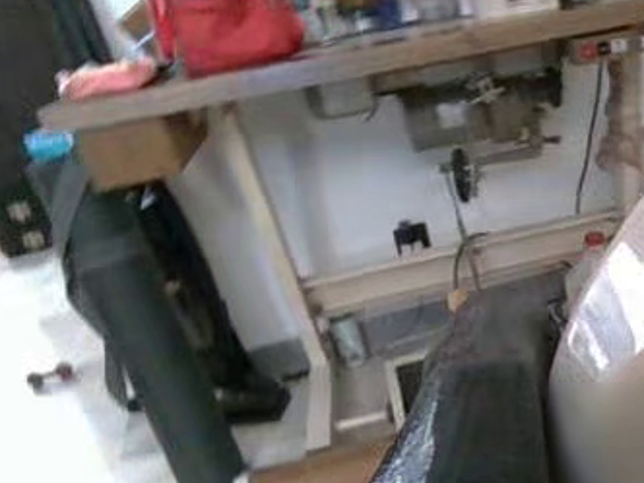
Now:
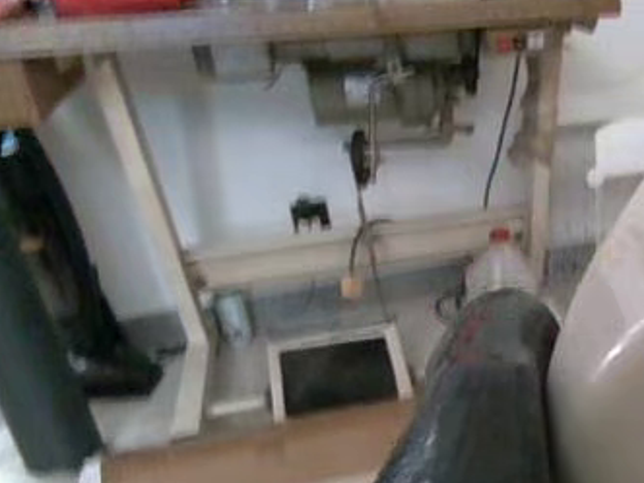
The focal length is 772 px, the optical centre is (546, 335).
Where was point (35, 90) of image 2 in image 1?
[176, 143]
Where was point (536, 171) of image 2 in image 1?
[625, 173]
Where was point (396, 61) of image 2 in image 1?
[486, 80]
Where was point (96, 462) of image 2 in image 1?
[243, 478]
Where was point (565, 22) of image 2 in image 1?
out of view
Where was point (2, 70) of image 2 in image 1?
[147, 129]
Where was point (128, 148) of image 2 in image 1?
[251, 188]
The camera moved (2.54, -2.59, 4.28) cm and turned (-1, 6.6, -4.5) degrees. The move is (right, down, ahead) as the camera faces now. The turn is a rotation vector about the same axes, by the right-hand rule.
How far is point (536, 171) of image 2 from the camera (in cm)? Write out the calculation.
In image 1: (625, 173)
Lens distortion: small
Corrected for the turn = (625, 173) rotated by (1, -6.6, 4.5) degrees = (549, 163)
Parallax in x = 549 - 536 = 13 px
Pixels from centre = 549 - 546 = 3 px
Depth = (focal length · move right - pixels from centre · move ahead) / parallax = (772 · 2.54 - 3 · 4.28) / 13 = (1960.88 - 12.84) / 13 = 1948.04 / 13 = 149.8 cm
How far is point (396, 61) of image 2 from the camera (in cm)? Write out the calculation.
In image 1: (486, 80)
Lens distortion: small
Corrected for the turn = (486, 80) rotated by (1, -6.6, 4.5) degrees = (416, 54)
Parallax in x = 416 - 396 = 20 px
Pixels from centre = 416 - 546 = -130 px
Depth = (focal length · move right - pixels from centre · move ahead) / parallax = (772 · 2.54 - (-130) · 4.28) / 20 = (1960.88 - (-556.4)) / 20 = 2517.28 / 20 = 125.9 cm
